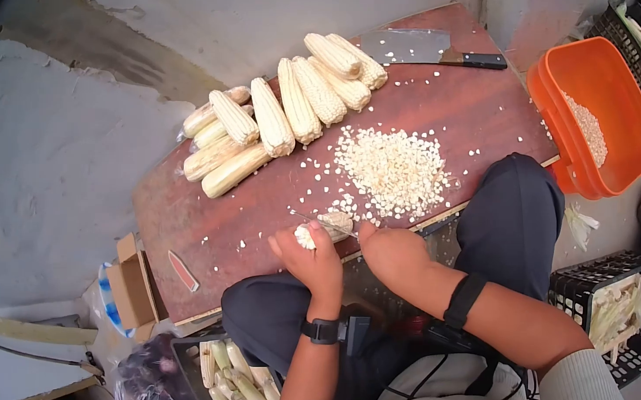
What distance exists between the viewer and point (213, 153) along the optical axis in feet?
1.62

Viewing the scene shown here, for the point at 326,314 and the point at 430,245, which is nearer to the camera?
the point at 326,314

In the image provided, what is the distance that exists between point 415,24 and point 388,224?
0.42 m

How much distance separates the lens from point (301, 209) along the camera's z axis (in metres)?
0.49

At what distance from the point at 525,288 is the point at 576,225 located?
544 millimetres

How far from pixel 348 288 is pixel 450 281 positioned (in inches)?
19.24

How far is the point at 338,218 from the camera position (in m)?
0.42

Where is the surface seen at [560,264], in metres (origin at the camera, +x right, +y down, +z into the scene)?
(0.722, 0.184, 0.546)

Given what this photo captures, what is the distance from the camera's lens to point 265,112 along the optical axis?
0.45 meters

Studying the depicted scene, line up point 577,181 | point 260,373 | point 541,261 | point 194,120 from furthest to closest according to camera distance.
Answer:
point 260,373 > point 194,120 > point 577,181 > point 541,261

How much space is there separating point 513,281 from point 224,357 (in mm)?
768

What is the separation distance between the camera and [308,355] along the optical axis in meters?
0.33

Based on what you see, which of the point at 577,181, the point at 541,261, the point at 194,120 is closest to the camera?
the point at 541,261

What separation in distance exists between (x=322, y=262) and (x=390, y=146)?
0.23 meters

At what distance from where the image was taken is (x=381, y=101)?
0.46 metres

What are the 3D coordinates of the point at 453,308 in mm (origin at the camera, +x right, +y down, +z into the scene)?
(147, 121, 253)

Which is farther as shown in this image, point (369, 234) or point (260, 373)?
point (260, 373)

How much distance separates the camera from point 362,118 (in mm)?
467

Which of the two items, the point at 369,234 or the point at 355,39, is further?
the point at 355,39

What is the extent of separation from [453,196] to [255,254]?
38.6 cm

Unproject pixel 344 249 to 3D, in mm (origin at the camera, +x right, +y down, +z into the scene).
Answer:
(41, 86, 460)

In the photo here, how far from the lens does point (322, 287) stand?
347 millimetres

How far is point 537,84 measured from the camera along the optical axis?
34.4 cm
